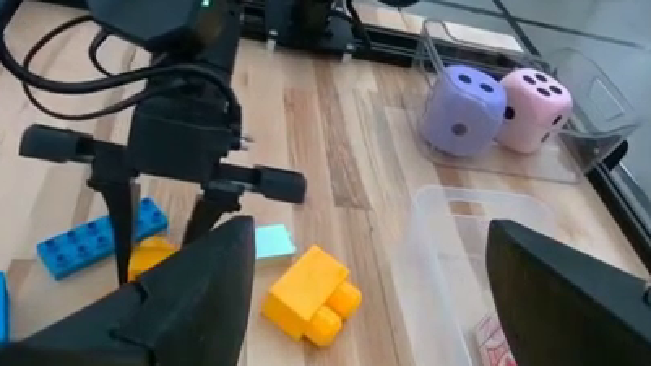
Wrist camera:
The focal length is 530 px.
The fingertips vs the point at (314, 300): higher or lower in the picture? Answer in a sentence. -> The fingertips are higher in the picture.
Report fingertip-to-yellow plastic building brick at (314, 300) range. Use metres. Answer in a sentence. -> The Euclidean distance from the gripper fingertips to the yellow plastic building brick at (314, 300) is 0.308 m.
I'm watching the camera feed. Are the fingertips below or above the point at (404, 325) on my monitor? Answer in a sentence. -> In the photo, the fingertips are above the point at (404, 325).
